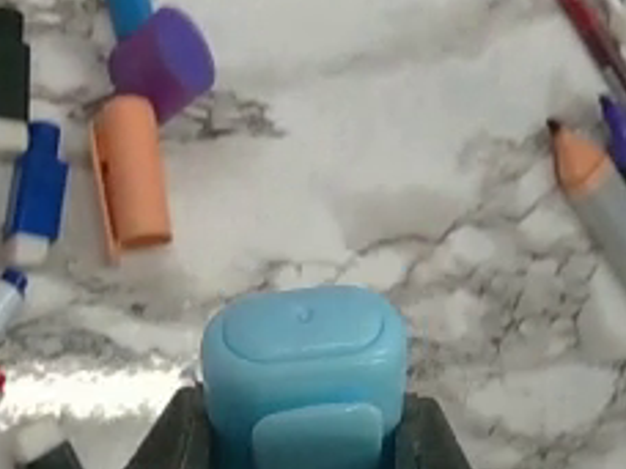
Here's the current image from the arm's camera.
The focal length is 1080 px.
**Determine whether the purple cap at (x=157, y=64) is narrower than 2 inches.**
Yep.

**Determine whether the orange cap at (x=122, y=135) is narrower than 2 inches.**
Yep.

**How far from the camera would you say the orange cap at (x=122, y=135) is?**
11.5 inches.

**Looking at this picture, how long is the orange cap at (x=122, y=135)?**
1.7 inches.

